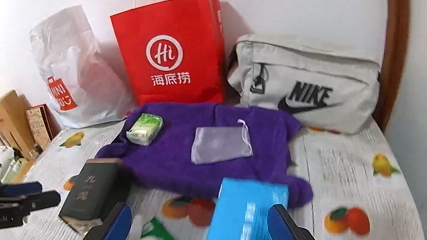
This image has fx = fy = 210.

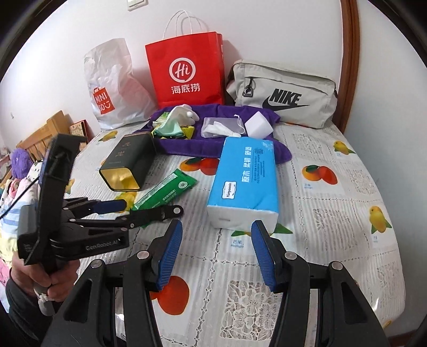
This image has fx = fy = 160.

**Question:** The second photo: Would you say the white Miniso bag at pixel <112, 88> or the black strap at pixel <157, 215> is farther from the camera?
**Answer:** the white Miniso bag

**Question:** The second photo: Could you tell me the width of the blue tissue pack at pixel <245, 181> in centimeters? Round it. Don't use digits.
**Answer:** eight centimetres

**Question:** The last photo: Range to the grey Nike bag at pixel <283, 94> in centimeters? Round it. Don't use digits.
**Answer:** thirty-nine centimetres

